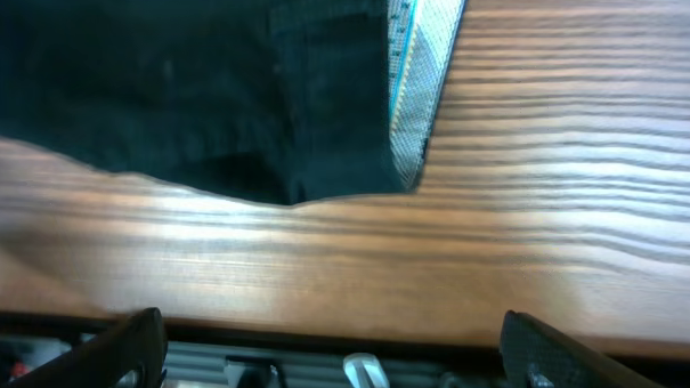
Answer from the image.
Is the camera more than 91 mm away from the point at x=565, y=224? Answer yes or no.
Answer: Yes.
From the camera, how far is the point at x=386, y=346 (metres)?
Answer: It's about 0.290 m away.
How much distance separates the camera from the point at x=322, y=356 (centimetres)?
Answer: 28.5 cm from the camera.
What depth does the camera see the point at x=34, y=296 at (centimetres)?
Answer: Roughly 31.3 cm.
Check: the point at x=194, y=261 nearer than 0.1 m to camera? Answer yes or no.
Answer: No.
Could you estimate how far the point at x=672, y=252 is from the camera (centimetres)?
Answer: Estimated at 21.8 cm.
